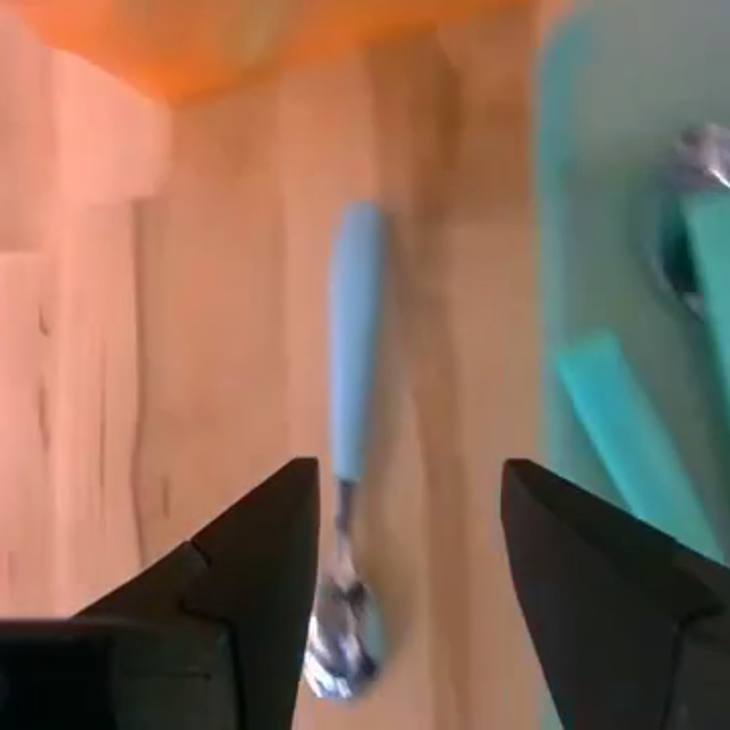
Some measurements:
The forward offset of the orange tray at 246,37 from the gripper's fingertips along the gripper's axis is 160 mm.
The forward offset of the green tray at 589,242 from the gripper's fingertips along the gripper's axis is 109 mm.
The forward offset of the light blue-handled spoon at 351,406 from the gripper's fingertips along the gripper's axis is 97 mm.
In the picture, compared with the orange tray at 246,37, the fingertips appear lower.
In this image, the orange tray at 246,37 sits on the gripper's left.
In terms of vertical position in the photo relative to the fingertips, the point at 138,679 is further down.
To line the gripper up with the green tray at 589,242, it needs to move 63 mm to the right.
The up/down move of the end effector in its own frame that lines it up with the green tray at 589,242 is 24 mm up.
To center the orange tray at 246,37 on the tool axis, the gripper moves 48 mm to the left and 88 mm up.
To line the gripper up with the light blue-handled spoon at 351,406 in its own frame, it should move 11 mm to the left and 27 mm down.
